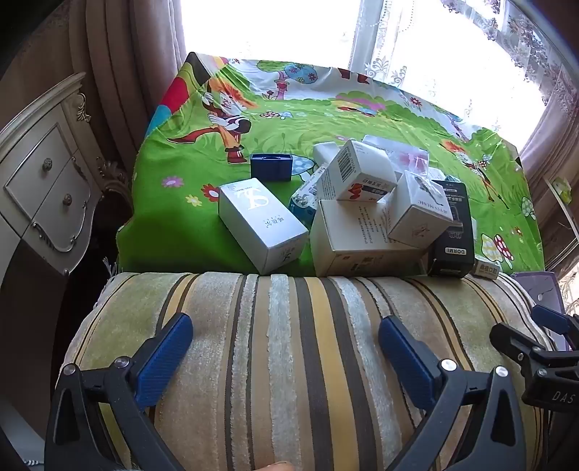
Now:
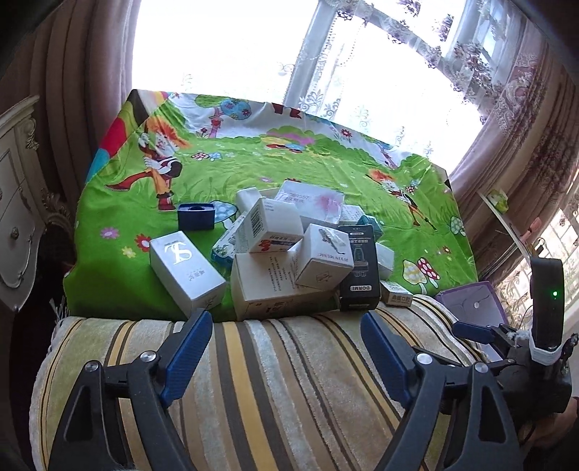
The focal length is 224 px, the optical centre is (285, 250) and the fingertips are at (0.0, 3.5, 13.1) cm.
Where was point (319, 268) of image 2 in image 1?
[418, 218]
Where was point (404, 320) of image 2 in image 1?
[491, 292]
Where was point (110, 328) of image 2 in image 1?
[168, 280]
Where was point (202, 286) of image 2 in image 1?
[280, 233]
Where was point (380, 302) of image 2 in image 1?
[468, 272]
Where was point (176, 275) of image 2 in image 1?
[250, 221]
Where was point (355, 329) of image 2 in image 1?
[447, 295]
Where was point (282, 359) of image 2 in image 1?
[374, 321]
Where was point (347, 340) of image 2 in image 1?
[441, 306]
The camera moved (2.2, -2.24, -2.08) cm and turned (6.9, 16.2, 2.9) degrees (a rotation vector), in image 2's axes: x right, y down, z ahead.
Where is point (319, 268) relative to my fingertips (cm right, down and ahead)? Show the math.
In image 1: (418, 218)
Lens distortion: too large to triangulate
Depth by eye ≈ 18.3 cm
Right of the camera = (x - centre x) · depth / focal length = (319 - 285) · 18.3 / 224 = 2.8 cm
Down from the camera = (y - centre y) · depth / focal length = (268 - 250) · 18.3 / 224 = 1.5 cm
From the fingertips = (right, down, depth) - fingertips = (2.8, 1.5, 18.3) - (0.0, 3.5, 13.1) = (2.8, -2.0, 5.2) cm
Would the fingertips close on that exact spot? no
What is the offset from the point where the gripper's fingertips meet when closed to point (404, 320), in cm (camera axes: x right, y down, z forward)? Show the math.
In image 1: (491, 292)
Lens distortion: too large to triangulate
Depth by eye ≈ 19.3 cm
Right of the camera ≈ 11.9 cm
Down from the camera ≈ 6.9 cm
From the fingertips = (right, down, depth) - fingertips = (11.9, 6.9, 19.3) - (0.0, 3.5, 13.1) = (11.9, 3.4, 6.2) cm
Would the fingertips close on that exact spot? no
